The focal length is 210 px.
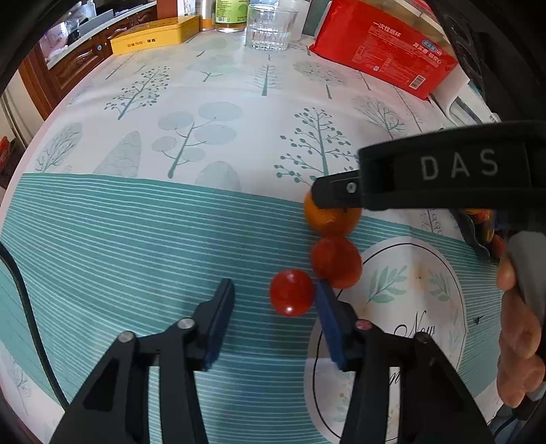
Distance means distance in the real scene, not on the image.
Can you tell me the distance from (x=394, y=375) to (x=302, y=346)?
9.2cm

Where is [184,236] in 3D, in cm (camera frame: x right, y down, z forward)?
(-6.0, 0.4, 13.5)

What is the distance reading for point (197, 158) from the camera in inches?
6.24

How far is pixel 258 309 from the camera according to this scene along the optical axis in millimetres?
127

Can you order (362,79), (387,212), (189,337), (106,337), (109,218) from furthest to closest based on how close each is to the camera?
(362,79) > (387,212) > (109,218) > (106,337) > (189,337)

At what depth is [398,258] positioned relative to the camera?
156 millimetres

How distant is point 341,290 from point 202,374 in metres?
0.111

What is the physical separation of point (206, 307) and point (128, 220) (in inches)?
3.90

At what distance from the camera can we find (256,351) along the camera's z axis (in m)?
0.117

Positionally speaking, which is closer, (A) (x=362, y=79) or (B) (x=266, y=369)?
(B) (x=266, y=369)

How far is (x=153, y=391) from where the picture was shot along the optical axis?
9.3 cm

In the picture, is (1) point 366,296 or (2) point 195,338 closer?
(2) point 195,338

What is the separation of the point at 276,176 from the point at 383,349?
140 mm

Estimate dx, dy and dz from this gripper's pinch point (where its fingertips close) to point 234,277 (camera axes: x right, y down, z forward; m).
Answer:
(-0.024, -0.005, 0.001)

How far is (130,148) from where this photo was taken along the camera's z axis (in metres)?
0.153

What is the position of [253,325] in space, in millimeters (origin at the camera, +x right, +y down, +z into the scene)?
(-12, 59, 123)

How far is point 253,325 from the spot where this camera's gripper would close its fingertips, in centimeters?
2.8

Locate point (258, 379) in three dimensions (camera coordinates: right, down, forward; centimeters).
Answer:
(-0.8, 9.5, 11.0)

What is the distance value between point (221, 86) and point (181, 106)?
0.056 m

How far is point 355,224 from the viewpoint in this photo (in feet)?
0.450

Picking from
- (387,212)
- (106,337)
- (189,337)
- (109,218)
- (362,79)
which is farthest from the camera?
(362,79)

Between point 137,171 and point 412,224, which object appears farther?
point 412,224

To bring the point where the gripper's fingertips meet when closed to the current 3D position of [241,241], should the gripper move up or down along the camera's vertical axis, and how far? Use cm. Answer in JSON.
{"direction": "up", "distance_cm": 2.8}

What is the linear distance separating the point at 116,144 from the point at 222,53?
0.225m

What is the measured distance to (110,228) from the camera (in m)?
0.126

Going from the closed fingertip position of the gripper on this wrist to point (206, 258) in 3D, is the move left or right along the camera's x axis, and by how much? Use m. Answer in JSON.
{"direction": "left", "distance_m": 0.042}

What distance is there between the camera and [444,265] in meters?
0.164
